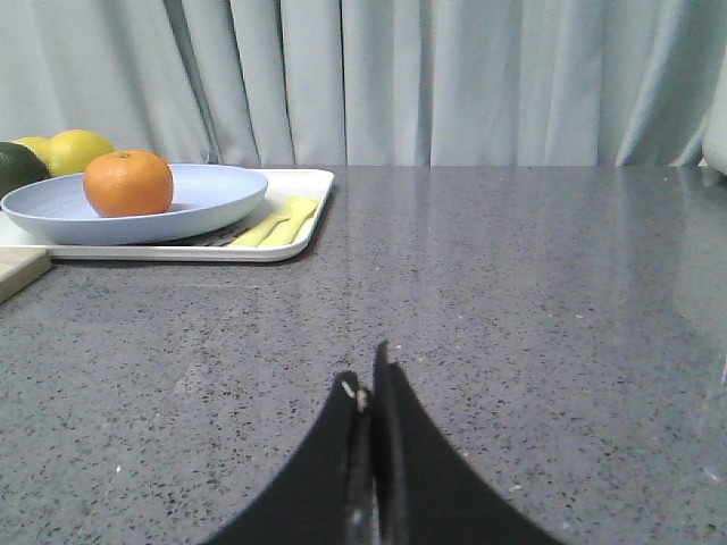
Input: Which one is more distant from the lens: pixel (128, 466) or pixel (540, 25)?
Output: pixel (540, 25)
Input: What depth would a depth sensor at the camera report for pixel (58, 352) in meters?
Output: 0.324
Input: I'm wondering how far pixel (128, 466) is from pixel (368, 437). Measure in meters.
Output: 0.186
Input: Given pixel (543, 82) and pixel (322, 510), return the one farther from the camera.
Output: pixel (543, 82)
